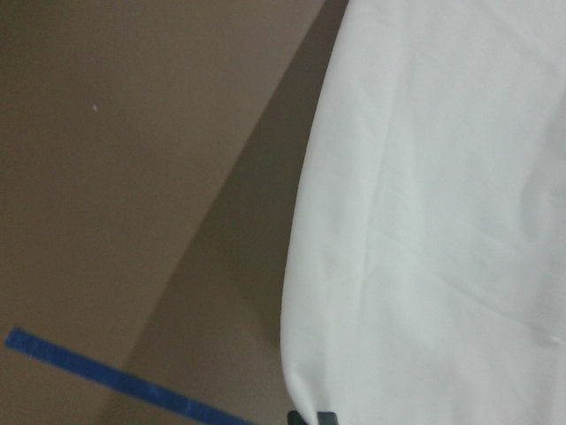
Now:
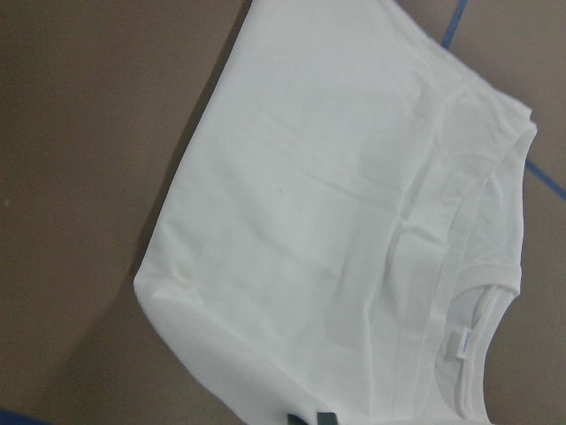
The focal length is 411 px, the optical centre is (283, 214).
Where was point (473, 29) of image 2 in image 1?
out of view
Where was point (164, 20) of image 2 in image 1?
out of view
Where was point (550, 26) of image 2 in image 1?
out of view
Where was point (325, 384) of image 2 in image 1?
out of view
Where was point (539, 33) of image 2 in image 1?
out of view
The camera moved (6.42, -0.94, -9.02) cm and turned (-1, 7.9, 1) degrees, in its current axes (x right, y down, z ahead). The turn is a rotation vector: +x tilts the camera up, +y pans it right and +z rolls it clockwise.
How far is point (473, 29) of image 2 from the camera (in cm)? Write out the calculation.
Same point in image 1: out of view, so can't triangulate
Depth ≈ 43.2 cm
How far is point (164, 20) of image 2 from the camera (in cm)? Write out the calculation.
Same point in image 1: out of view, so can't triangulate
Depth ≈ 30.7 cm
